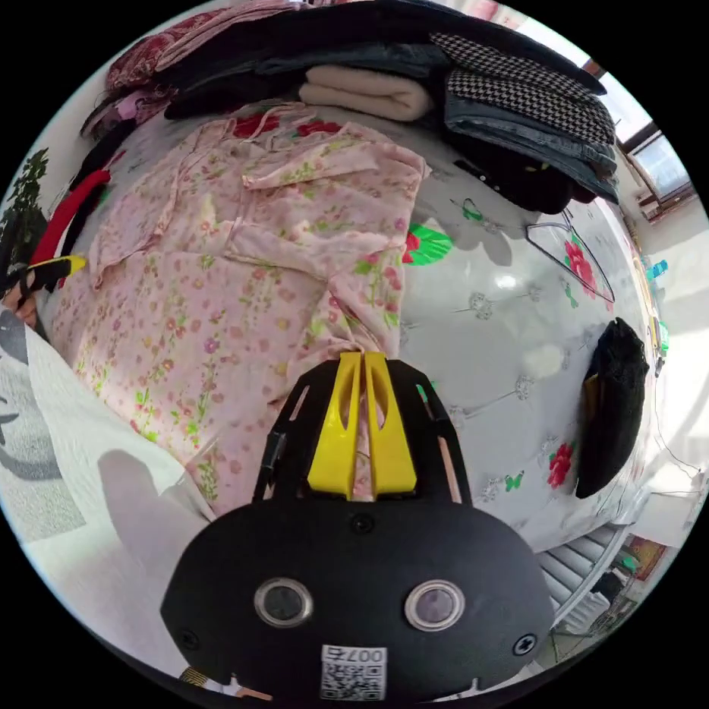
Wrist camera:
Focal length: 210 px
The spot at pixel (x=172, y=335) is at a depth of 0.185 m.
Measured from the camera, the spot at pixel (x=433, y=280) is 0.222 m away.
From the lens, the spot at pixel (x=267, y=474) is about 0.060 m away.
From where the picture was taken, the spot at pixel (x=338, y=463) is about 0.065 m away.
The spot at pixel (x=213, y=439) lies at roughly 0.180 m from the camera.
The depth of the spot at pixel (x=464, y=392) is 0.213 m.
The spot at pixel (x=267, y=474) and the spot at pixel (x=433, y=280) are 0.235 m apart.
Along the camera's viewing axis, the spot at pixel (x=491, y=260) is 0.236 m out.
